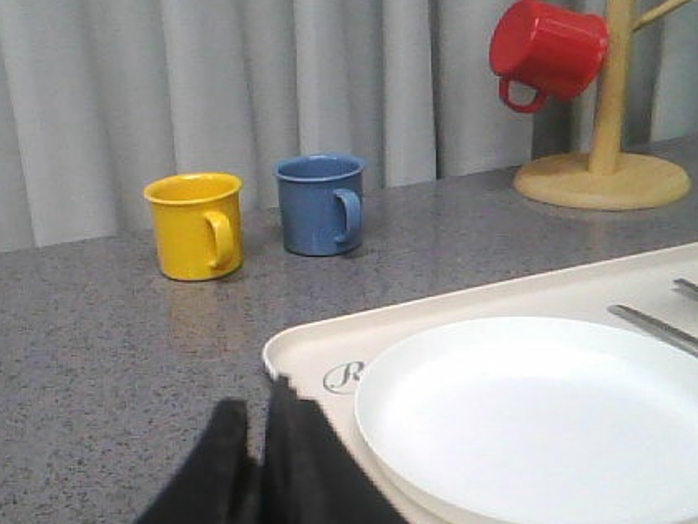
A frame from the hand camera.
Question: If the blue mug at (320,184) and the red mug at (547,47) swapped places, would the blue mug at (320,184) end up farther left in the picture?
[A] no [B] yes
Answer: A

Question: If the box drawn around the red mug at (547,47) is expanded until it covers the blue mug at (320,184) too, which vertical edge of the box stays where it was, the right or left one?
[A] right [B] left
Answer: A

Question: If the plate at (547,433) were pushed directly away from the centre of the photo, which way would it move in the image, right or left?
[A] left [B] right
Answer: B

